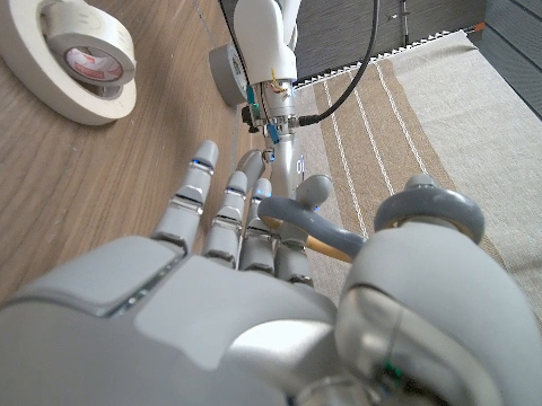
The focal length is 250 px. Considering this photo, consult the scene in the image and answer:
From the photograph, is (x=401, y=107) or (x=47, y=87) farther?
(x=401, y=107)

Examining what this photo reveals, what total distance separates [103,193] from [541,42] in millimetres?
2109

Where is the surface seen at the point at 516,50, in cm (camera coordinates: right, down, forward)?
(153.5, -88.5, 142.3)

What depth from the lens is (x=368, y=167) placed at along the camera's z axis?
0.78 m

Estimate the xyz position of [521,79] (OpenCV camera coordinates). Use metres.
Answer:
(1.549, -0.709, 1.402)

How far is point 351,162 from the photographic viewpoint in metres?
0.81

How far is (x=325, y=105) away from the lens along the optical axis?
988mm

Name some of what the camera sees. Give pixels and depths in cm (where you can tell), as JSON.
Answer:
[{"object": "scissors", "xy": [306, 220]}, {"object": "grey tape roll", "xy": [225, 73], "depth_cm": 62.8}, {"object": "cream tape roll", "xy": [62, 56], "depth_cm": 25.0}]

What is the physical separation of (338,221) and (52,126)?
0.62 meters

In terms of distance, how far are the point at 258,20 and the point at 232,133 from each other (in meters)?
0.34

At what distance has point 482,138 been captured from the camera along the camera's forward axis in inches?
26.31

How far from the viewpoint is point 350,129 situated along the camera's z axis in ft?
2.91

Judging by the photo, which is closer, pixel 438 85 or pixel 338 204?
pixel 338 204

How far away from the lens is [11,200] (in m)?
0.21

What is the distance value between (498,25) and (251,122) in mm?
2158

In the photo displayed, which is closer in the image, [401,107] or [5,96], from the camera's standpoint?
[5,96]

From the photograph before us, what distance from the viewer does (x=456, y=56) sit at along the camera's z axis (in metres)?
0.86

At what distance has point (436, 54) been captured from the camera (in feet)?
2.98
